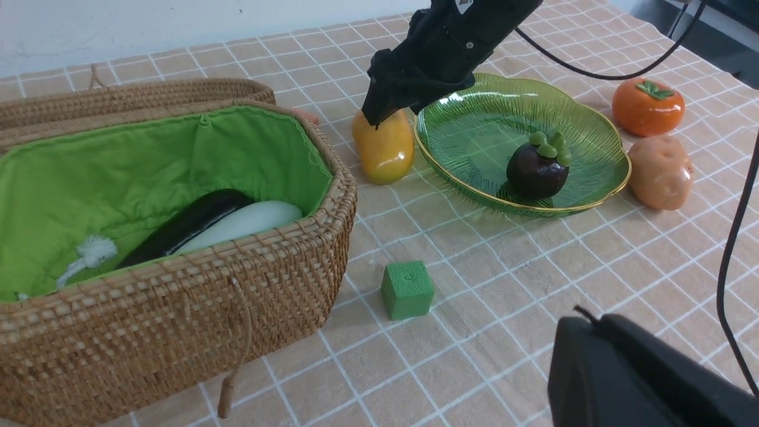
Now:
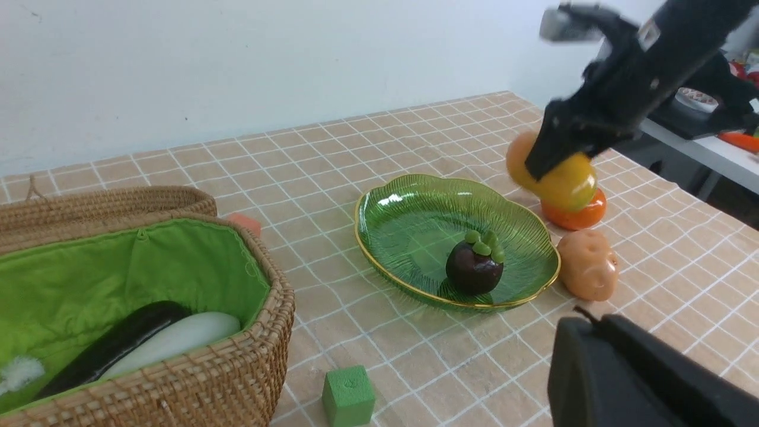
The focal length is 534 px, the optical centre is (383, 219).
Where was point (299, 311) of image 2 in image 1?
[359, 204]
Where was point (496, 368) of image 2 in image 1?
[556, 271]
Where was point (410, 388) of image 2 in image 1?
[467, 285]
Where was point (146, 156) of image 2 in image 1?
[202, 50]
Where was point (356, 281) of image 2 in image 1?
[414, 181]
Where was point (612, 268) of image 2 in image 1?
[687, 176]
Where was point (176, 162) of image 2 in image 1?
[232, 56]
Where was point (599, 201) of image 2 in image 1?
[677, 106]
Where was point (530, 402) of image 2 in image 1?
[589, 306]
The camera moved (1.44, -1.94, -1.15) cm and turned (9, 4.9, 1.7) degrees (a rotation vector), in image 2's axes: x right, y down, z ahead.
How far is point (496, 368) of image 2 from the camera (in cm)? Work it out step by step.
Same point in image 1: (556, 271)
Lens distortion: small
With the camera's turn undone = (556, 271) rotated by (-9, -4.9, -1.7) degrees = (513, 351)
Parallax in x = 513 - 496 = 17 px
Pixels from centre = 513 - 383 = 130 px
Depth = (focal length * move right - pixels from centre * move ahead) / parallax = (534 * 1.44 - 130 * (-1.15)) / 17 = (768.96 - (-149.5)) / 17 = 918.46 / 17 = 54.0 cm
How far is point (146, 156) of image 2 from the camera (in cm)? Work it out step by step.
Same point in image 1: (202, 50)
Lens distortion: small
With the camera's turn undone = (202, 50) rotated by (-9, -4.9, -1.7) degrees = (153, 141)
Parallax in y = 141 - 156 = -15 px
Pixels from centre = 141 - 219 = -78 px
Depth = (focal length * move down - pixels from centre * move ahead) / parallax = (534 * (-1.94) - (-78) * (-1.15)) / (-15) = (-1035.96 - 89.7) / (-15) = -1125.66 / (-15) = 75.0 cm
